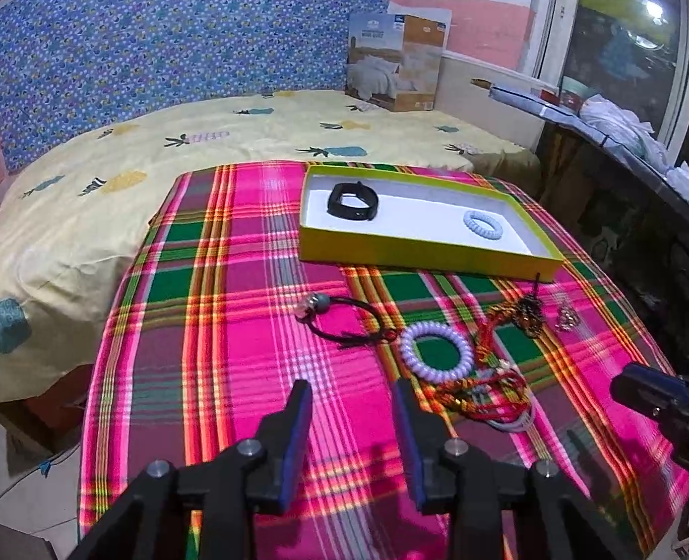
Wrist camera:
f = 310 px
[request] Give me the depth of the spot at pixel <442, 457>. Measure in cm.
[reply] approximately 6.9 cm
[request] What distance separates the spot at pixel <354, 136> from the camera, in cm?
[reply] approximately 85.0 cm
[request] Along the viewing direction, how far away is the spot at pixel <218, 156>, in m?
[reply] approximately 0.648 m
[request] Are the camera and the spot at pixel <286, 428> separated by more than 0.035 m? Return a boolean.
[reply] true
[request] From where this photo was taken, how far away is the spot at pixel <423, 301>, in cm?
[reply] approximately 24.6 cm
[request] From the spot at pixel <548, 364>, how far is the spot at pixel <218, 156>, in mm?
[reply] approximately 735 mm
